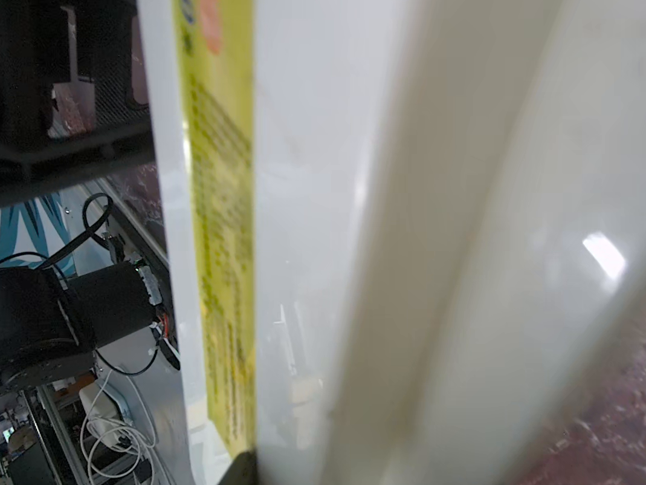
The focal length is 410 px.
<question>How far off is point (642, 427) from whoever took this picture?
[a] 4.5 inches [b] 6.4 inches</question>
<answer>a</answer>
<question>distance from camera to point (159, 416)?
[a] 23.5 inches [b] 16.2 inches</question>
<answer>a</answer>
<question>5.7 inches — is point (24, 34) closer than that to the camera?
[a] No [b] Yes</question>
<answer>b</answer>
<question>I'm checking: point (199, 263) further than 2.6 inches from the camera?
[a] No [b] Yes</question>
<answer>b</answer>
<question>Distance from camera to point (200, 371): does it exceed 8 inches?
[a] Yes [b] No</question>
<answer>b</answer>
<question>Range to point (140, 410)?
[a] 26.6 inches [b] 51.1 inches</question>
<answer>a</answer>
<question>What's the range from the camera to point (228, 473)?
[a] 3.4 inches [b] 2.2 inches</question>
<answer>a</answer>
